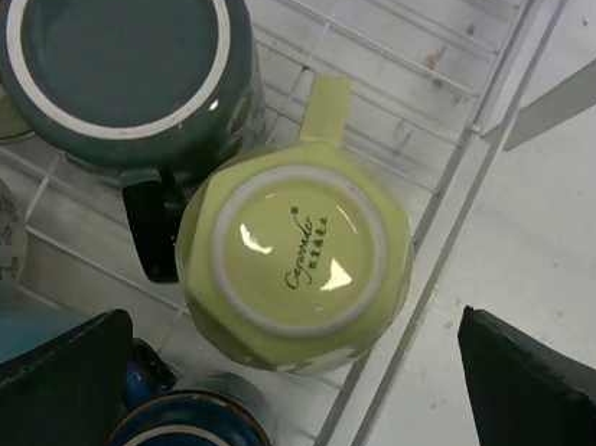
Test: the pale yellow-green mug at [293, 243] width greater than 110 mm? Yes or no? No
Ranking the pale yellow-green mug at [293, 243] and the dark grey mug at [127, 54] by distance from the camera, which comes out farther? The dark grey mug, by depth.
